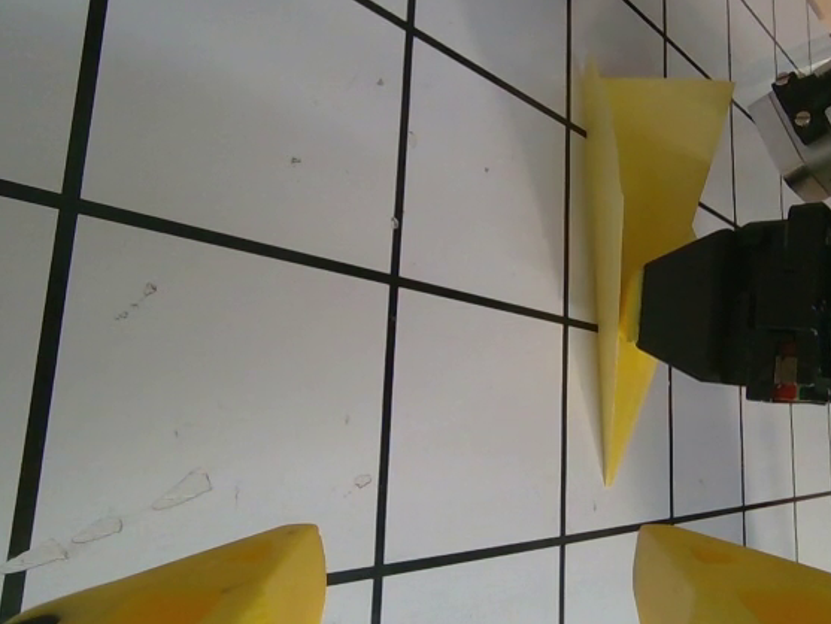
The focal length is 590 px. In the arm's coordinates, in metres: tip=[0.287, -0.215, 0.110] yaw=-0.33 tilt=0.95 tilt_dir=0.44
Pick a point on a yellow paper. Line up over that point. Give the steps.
Yellow paper: at (655, 129)
Where the gripper would land: (219, 496)
Gap right in the picture ≈ 0.190 m
Gap up in the picture ≈ 0.167 m
Picture right, in the arm's axes = (cos(yaw), sin(yaw)) = (cos(-0.33), sin(-0.33)) = (0.946, -0.324)
Picture up, in the arm's axes = (-sin(yaw), cos(yaw)) = (0.324, 0.946)
Move = gap right × picture right + gap up × picture up = 0.190 × (0.946, -0.324) + 0.167 × (0.324, 0.946) = (0.234, 0.096) m
Target = tip + move = (0.287, -0.215) + (0.234, 0.096) = (0.521, -0.119) m
Length of the move = √(0.234² + 0.096²) = 0.253 m
Lined up before the move (within 0.02 m)? 0.253 ≥ 0.02, so no
